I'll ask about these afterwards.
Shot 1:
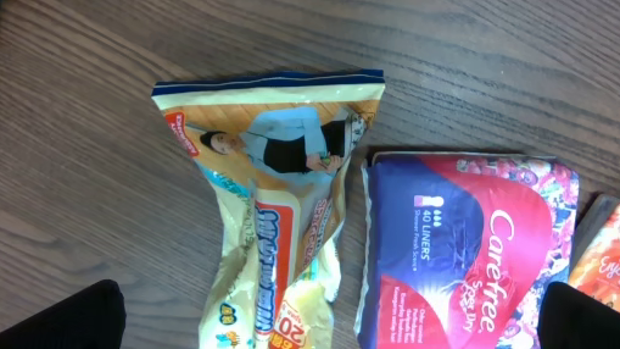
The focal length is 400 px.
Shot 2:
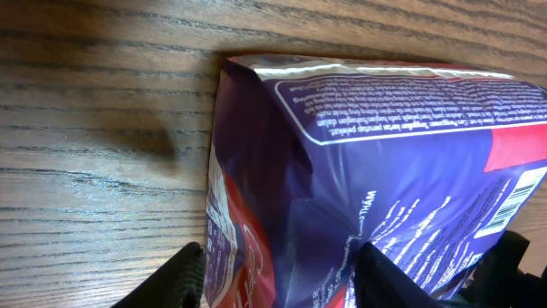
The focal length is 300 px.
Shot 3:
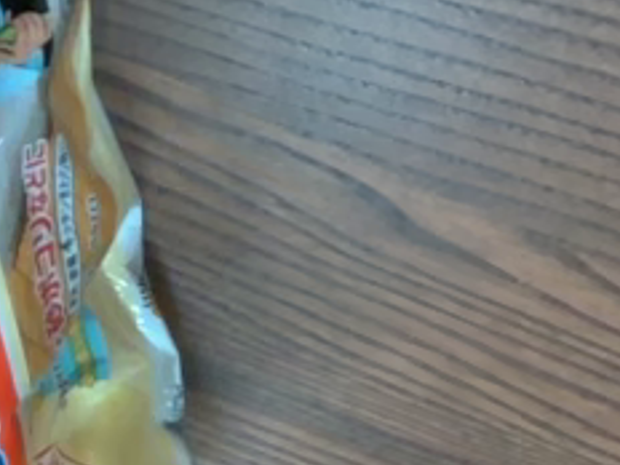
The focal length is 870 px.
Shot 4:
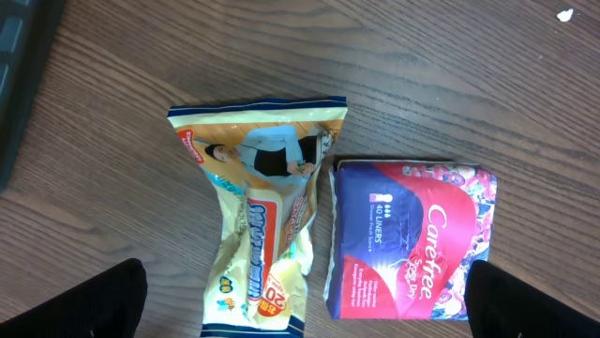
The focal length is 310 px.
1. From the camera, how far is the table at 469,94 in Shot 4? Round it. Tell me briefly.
Approximately 27 centimeters.
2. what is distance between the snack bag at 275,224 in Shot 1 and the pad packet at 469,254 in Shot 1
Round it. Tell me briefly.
Just about 11 centimeters.
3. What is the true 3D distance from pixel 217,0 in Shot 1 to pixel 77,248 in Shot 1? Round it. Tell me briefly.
It comes to 21 centimeters.
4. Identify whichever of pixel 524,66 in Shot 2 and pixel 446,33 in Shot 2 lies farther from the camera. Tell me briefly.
Pixel 524,66 in Shot 2 is deeper.
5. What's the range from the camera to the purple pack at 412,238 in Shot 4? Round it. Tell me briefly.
23 centimeters from the camera.
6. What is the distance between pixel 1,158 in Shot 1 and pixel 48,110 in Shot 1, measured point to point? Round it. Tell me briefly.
It comes to 5 centimeters.
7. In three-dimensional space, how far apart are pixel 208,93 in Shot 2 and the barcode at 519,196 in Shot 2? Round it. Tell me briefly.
Around 12 centimeters, point to point.
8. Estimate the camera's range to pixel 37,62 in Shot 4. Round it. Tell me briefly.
Roughly 27 centimeters from the viewpoint.
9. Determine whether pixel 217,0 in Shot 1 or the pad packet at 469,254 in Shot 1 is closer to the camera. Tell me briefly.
Should be the pad packet at 469,254 in Shot 1.
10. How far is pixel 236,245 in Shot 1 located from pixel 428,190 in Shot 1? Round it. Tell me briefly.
Best guess: 14 centimeters.
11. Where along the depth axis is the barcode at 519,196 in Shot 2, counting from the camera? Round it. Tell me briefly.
Close to 11 centimeters.
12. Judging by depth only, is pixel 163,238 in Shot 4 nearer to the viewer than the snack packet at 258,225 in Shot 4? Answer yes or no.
no
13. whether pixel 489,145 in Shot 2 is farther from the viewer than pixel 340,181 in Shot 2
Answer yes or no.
yes
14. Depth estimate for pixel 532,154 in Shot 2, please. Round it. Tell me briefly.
9 centimeters, roughly.
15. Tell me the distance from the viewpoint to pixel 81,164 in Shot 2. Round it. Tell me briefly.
9 centimeters.
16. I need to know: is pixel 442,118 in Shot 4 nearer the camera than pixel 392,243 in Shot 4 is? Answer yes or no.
no
